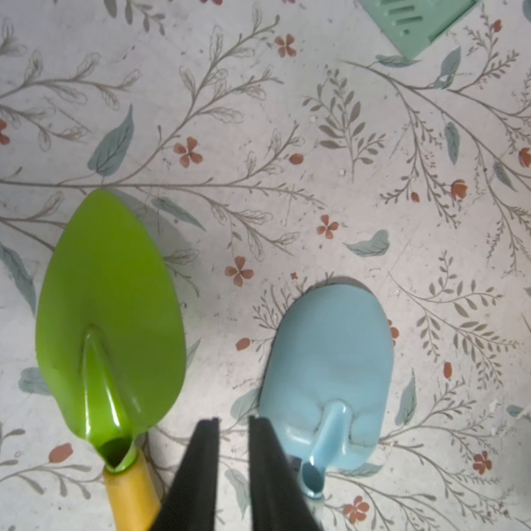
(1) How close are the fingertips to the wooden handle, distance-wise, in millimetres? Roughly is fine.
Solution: 58
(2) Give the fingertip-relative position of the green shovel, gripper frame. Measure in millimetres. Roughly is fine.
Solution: left: 51 / up: 10 / forward: 24
